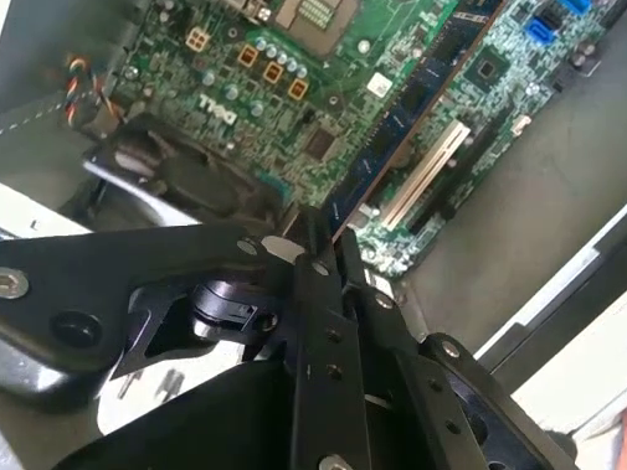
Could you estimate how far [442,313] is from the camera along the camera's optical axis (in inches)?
12.58

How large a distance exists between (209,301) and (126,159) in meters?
0.14

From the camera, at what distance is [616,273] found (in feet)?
0.68

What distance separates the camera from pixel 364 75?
320 millimetres

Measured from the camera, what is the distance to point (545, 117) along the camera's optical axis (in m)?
0.33

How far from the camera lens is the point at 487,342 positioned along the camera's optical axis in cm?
23.0

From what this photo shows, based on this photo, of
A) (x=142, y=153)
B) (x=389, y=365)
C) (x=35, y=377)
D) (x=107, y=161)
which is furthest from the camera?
(x=142, y=153)

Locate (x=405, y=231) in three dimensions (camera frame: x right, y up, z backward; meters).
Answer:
(0.068, 0.003, -0.368)

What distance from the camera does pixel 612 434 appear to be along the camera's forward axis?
2.351 ft

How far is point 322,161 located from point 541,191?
142 millimetres

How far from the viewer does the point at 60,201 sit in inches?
7.93

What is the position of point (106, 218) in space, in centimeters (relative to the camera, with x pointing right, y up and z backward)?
(-8.8, 0.7, -20.7)

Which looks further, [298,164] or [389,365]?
[298,164]

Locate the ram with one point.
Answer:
(419, 96)

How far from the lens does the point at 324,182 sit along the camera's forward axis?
0.35 metres

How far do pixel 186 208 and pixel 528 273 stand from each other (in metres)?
0.18

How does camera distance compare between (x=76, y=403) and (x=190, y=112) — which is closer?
(x=76, y=403)

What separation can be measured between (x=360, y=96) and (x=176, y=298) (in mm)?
259
